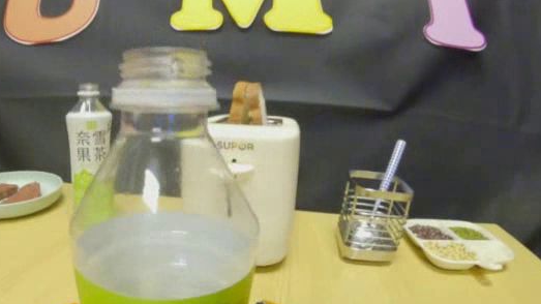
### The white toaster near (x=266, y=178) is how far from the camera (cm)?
It's 33.0 centimetres away.

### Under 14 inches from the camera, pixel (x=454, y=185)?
no

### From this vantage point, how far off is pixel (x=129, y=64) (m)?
0.100 metres, roughly.

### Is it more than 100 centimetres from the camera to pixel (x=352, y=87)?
no

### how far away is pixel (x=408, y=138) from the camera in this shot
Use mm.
600 millimetres or so.

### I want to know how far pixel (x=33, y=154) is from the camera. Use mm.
618 millimetres from the camera.

